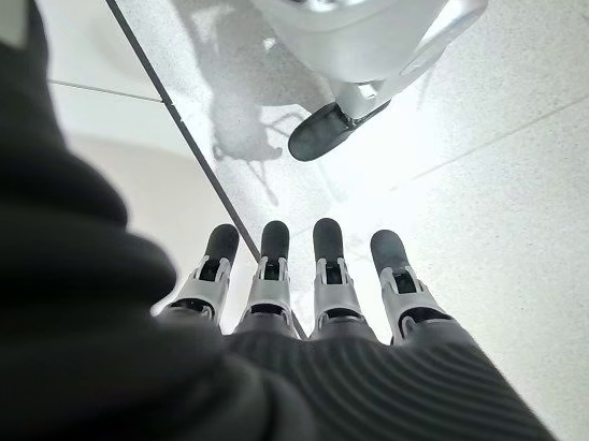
<question>How long would a straight line from the floor at <534, 221> to the surface at <184, 5> be (centimeters)?</question>
<answer>66.5 centimeters.</answer>
<question>the depth at the floor at <534, 221> (centimeters)?</question>
<answer>55.6 centimeters.</answer>
<question>Estimate the real-world distance between the surface at <563, 277> and the surface at <548, 147>. Measure in centimeters.</question>
<answer>22.2 centimeters.</answer>
<question>I'd like the distance from the camera to the surface at <439, 207>. Measure in centimeters.</question>
<answer>55.9 centimeters.</answer>
<question>Depth check: which is nearer the camera, the surface at <53, 26> or the surface at <563, 277>?</question>
<answer>The surface at <53, 26>.</answer>
<question>Give the depth of the surface at <385, 118> relative to the camera. Measure in centimeters.</question>
<answer>53.4 centimeters.</answer>
<question>Checking: how far is the surface at <385, 118> from the surface at <497, 159> (centimeters)?</question>
<answer>19.0 centimeters.</answer>
